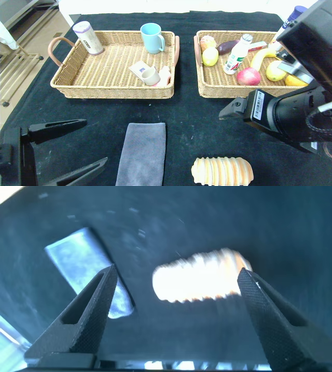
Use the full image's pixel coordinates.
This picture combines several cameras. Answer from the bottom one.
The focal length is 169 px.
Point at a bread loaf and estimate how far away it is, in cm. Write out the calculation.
Pixel: (200, 281)
Opposite edges: (197, 254), (206, 298)
Apparent size = sqrt((206 - 197)^2 + (298 - 254)^2) = 45 px
Actual size: about 6.8 cm
Depth = focal length * actual size / apparent size = 169 * 6.8 / 45 = 25.5 cm
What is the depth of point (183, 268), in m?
0.244
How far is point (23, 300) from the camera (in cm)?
47.5
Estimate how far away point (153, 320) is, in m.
0.358
